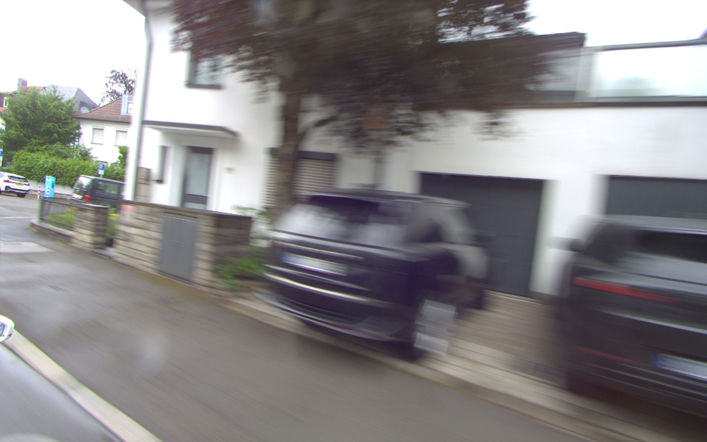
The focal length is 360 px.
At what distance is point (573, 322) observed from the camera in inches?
128

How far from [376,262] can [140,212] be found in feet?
18.9

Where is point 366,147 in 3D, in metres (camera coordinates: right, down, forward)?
(0.14, -1.03, 4.65)

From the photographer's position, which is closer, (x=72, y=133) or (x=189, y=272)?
(x=189, y=272)

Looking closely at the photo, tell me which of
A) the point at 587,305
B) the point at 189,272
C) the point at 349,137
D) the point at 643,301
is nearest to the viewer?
the point at 643,301

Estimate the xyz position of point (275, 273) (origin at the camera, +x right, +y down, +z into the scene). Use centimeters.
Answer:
(-79, 41, 362)

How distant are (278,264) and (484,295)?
413 centimetres

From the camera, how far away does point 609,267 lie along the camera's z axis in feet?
9.89

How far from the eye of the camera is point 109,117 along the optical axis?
116ft

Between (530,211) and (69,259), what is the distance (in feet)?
32.0

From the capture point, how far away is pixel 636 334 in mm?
2725

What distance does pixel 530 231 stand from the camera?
7957mm

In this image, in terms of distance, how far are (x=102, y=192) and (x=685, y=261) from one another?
20.5 m

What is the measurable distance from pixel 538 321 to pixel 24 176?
132 feet

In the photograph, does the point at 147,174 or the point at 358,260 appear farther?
the point at 147,174

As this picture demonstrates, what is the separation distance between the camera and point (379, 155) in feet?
24.3

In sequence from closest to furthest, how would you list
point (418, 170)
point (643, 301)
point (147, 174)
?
1. point (643, 301)
2. point (418, 170)
3. point (147, 174)

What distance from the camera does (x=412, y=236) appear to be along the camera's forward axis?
362 cm

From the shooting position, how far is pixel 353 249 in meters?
3.36

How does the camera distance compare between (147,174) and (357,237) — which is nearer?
(357,237)

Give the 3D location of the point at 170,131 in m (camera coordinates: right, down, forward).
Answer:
(-4.80, -2.49, 9.43)

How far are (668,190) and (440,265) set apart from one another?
18.6 feet

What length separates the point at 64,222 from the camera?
392 inches
